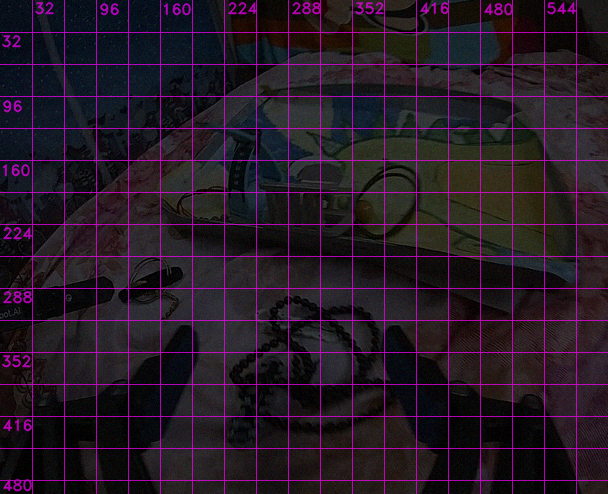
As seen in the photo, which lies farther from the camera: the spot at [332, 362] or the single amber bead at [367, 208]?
The single amber bead at [367, 208] lies farther out.
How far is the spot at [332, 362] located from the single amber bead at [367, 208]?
Roughly 112 millimetres in a straight line.
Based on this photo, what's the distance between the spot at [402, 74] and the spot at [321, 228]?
approx 495 millimetres
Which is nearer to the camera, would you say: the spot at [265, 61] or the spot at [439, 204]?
The spot at [439, 204], I think.
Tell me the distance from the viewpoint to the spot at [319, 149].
Somewhere near 298 millimetres.
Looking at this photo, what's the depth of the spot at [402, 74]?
Approximately 481 millimetres.
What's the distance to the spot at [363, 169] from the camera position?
Around 262 millimetres.
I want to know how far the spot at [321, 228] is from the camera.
174 millimetres from the camera.
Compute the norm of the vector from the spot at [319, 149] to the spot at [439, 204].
Approximately 144 millimetres.
